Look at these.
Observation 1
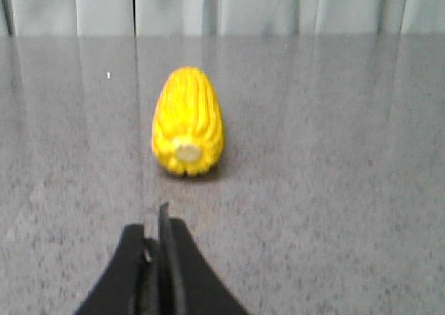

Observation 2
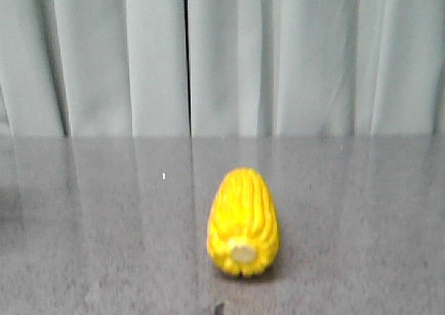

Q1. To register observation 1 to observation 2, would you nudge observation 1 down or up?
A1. down

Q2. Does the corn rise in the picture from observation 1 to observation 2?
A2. no

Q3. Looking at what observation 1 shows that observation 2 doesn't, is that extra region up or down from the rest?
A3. down

